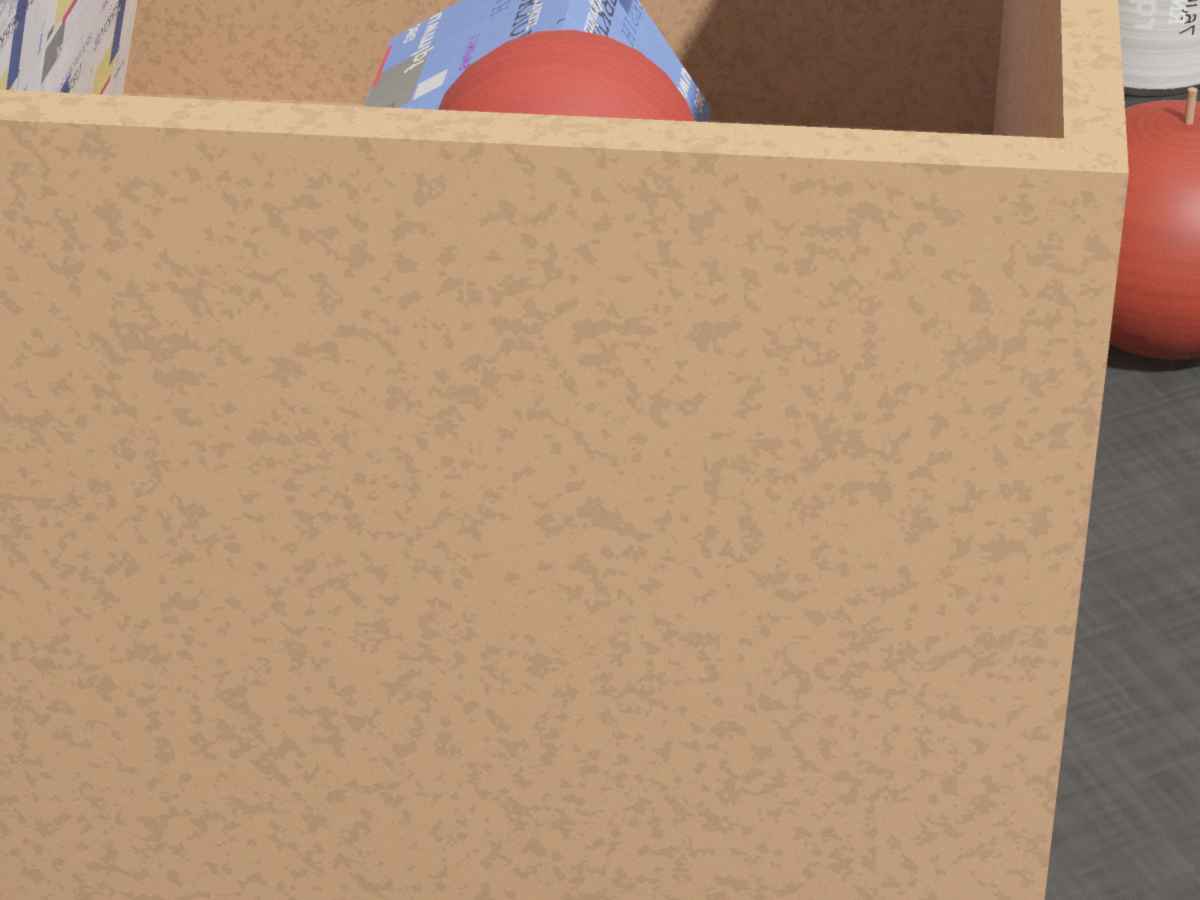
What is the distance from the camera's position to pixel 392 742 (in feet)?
1.637

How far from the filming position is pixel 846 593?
46.2 cm

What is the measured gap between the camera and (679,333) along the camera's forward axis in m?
0.433

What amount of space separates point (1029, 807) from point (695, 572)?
0.082m

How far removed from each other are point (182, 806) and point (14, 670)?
44mm

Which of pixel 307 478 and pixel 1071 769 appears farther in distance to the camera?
pixel 1071 769

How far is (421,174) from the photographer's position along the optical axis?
421 millimetres

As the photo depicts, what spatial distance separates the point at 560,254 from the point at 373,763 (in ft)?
0.413

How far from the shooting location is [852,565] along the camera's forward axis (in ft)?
1.503

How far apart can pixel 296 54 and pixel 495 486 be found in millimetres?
433

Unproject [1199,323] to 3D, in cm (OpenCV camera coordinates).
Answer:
(16.4, -3.5, 71.1)

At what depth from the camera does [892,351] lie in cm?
43.0

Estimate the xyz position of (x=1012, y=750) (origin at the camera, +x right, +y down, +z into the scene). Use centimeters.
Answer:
(7.6, 5.6, 48.0)

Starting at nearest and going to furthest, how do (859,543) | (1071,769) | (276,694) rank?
(859,543) → (276,694) → (1071,769)

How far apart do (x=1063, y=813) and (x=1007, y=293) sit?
215 millimetres

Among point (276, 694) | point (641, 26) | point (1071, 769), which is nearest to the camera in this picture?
point (276, 694)

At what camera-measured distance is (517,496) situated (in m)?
0.459

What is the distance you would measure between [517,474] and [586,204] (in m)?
0.058

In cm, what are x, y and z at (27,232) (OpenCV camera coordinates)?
(-9.7, -3.7, 43.8)

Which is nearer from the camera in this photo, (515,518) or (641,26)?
(515,518)

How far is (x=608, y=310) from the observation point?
43.2 cm

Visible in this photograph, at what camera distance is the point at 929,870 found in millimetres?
501
